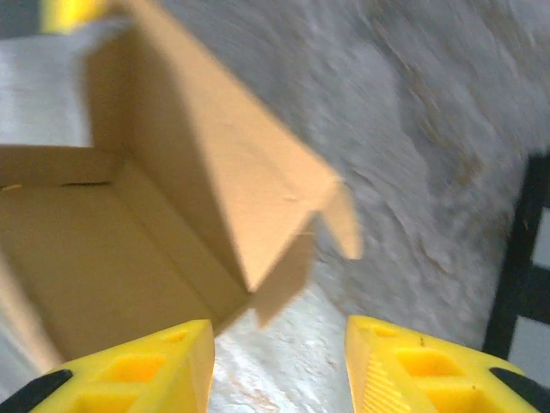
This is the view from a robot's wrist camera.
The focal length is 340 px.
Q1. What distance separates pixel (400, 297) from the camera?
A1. 28.7 cm

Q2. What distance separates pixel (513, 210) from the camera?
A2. 28.3 cm

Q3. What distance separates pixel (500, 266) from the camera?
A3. 27.8 cm

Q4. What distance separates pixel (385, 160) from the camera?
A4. 30.8 cm

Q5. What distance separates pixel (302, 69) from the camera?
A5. 33.6 cm

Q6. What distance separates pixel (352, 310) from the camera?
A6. 29.1 cm

